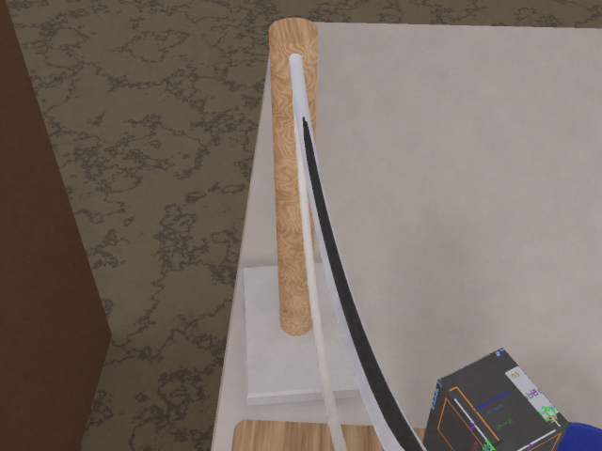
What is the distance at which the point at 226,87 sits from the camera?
6.875 feet

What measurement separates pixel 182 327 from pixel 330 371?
99.0cm

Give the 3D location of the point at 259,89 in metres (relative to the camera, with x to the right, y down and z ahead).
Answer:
(-0.122, -0.396, 2.089)

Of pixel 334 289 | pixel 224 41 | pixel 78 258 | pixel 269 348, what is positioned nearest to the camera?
pixel 334 289

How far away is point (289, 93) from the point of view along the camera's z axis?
1.314ft

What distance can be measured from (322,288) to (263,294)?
49 millimetres

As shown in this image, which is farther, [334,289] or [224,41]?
[224,41]

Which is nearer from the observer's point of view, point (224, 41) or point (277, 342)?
point (277, 342)

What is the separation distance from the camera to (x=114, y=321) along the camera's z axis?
4.914ft

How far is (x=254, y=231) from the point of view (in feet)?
2.19

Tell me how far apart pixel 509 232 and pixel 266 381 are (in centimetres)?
27.7

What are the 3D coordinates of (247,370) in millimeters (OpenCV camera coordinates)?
(-40, 109, 540)

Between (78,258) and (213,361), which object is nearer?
(78,258)

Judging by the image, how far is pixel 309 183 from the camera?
12.12 inches

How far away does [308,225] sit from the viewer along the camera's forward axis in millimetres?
383

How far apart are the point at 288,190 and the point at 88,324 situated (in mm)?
976

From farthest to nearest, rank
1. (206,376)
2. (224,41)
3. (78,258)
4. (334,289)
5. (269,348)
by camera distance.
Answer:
(224,41) → (206,376) → (78,258) → (269,348) → (334,289)

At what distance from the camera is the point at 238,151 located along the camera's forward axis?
188.9 centimetres

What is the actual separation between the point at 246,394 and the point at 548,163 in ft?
1.32

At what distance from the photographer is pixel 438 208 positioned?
2.256ft

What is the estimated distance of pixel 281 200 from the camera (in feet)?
1.52

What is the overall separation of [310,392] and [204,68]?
1772 mm

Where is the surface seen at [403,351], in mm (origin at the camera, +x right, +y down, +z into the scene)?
(82, 101, 571)
